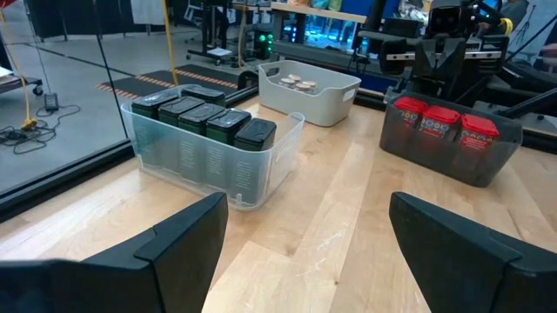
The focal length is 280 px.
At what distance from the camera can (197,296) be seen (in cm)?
8.2

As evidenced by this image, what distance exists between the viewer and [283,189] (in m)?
0.360

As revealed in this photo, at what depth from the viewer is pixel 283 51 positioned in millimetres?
2423

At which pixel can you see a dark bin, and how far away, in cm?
(452, 156), 43.1 cm

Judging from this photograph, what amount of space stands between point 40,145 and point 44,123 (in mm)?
403

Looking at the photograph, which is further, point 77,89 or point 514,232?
point 77,89

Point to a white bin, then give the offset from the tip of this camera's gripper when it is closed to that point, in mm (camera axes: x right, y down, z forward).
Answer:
[338,98], offset (99, -133, 420)

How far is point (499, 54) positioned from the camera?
43.9cm

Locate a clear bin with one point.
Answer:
[278, 156]

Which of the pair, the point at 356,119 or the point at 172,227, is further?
the point at 356,119

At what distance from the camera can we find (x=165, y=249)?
64 mm

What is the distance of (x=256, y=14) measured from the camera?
482.0 cm

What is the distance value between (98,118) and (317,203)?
2551 mm

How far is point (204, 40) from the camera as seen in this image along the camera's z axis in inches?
173.52

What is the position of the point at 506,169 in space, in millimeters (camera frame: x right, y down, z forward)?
(403, 17, 499)

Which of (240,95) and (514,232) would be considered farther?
(240,95)

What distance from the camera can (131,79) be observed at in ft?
10.718

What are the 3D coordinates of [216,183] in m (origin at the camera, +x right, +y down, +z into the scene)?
(-0.071, 0.026, 0.310)

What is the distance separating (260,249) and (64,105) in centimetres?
294.6

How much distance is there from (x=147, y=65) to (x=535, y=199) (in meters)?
4.309
